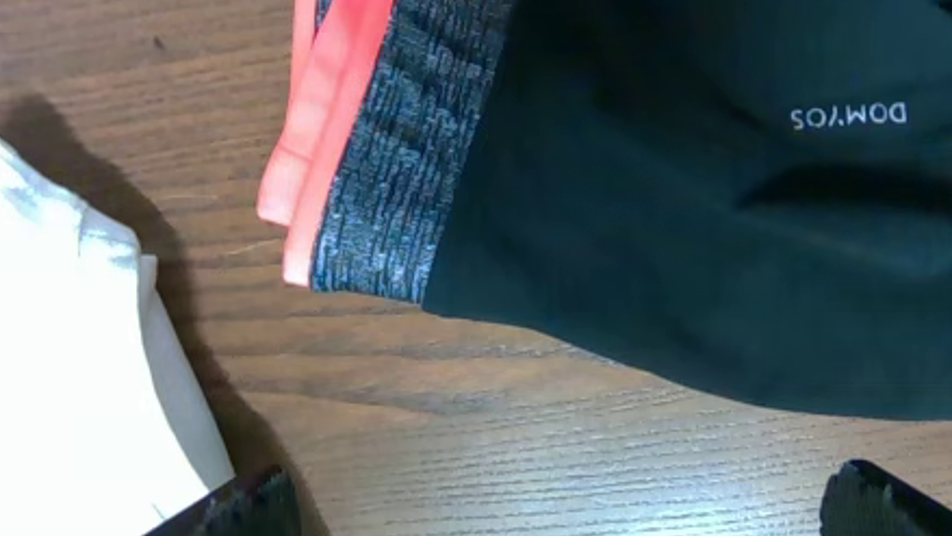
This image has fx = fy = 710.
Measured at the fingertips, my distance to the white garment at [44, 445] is 8.0 inches.
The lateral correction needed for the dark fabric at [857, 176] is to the right.
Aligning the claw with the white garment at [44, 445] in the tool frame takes 6.3 inches to the left and 3.1 inches down.
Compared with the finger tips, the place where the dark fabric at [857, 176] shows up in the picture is higher.
